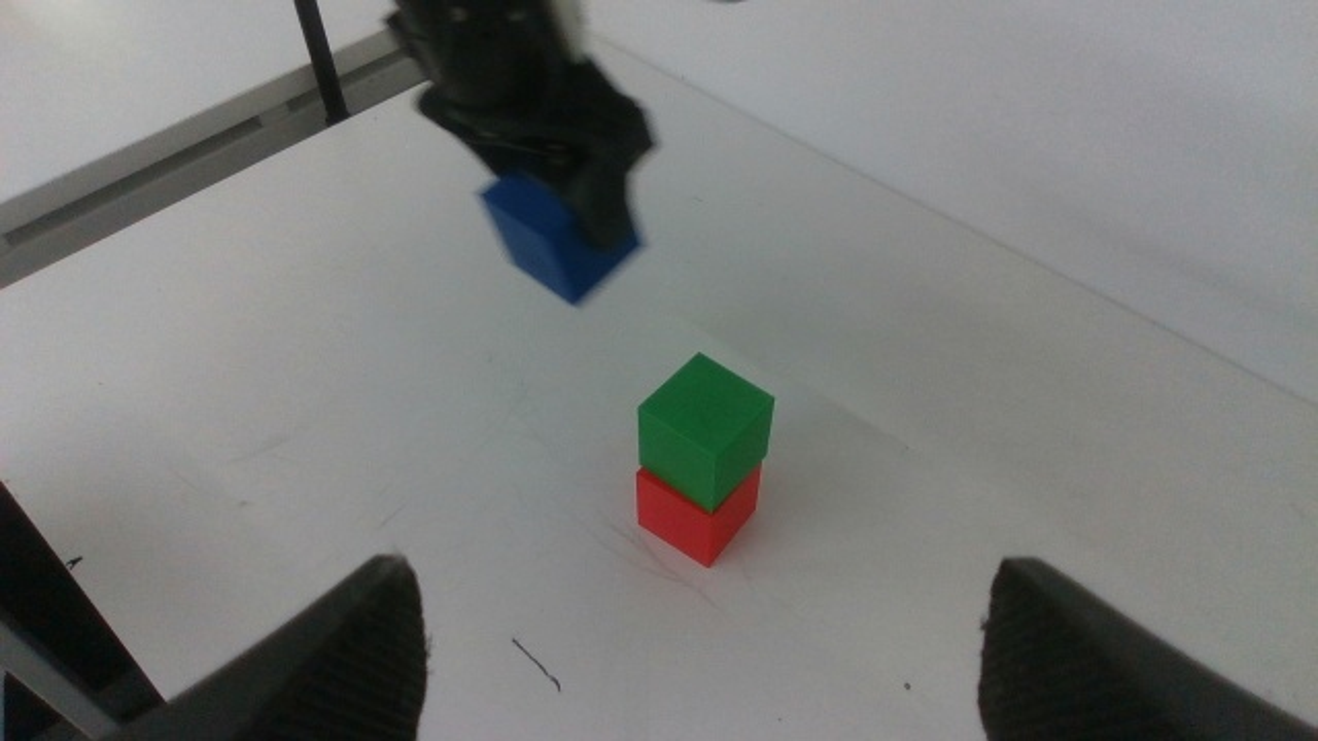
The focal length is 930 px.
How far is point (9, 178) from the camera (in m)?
0.742
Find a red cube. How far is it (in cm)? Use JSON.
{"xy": [697, 513], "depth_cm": 48.6}
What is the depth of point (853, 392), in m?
0.599
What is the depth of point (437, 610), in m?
0.505
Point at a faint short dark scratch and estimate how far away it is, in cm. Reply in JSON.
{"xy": [538, 663], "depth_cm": 48.5}
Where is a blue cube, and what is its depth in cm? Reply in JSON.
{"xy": [557, 233], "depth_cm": 39.7}
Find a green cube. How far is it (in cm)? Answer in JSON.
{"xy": [703, 425], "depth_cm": 45.7}
